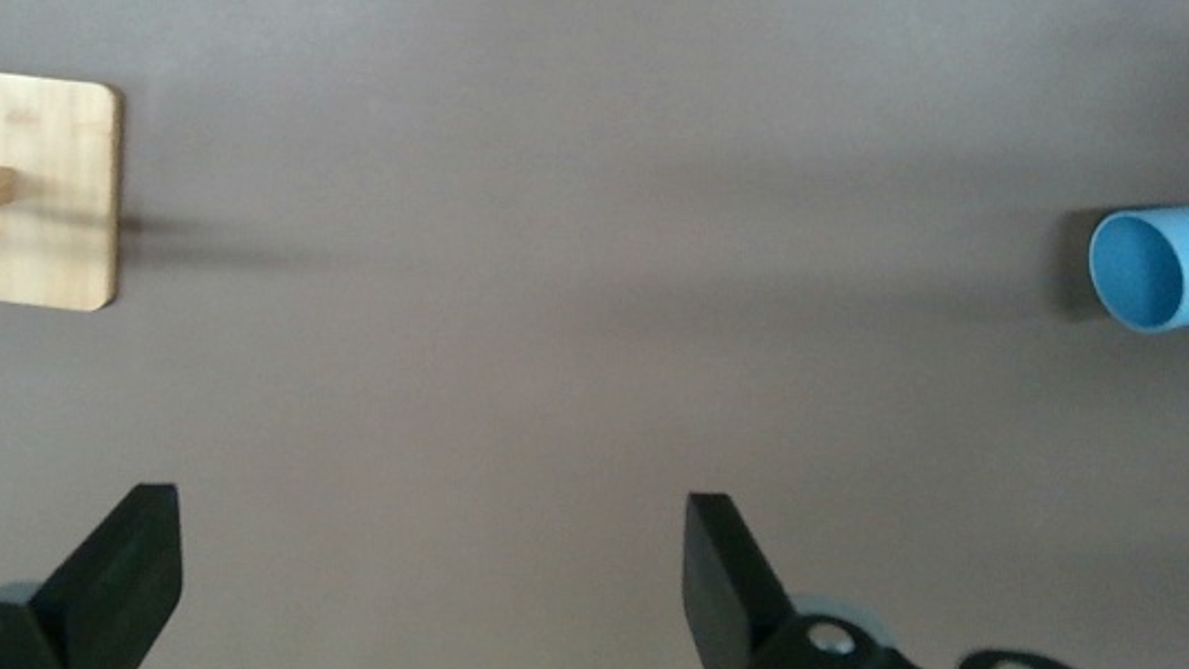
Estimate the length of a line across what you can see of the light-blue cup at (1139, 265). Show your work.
True span ~ 7.6 cm
Edges: (1139, 211), (1139, 331)
Span in pixels = 331 - 211 = 120 px
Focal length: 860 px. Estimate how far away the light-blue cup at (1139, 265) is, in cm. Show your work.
Depth = focal length * true span / span in pixels = 860 * 7.6 / 120 = 54.5 cm
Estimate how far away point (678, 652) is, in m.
0.64
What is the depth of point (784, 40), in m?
0.57
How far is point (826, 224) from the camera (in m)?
0.58
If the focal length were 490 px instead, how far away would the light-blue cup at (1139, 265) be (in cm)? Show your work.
Depth = focal length * true span / span in pixels = 490 * 7.6 / 120 = 31.0 cm
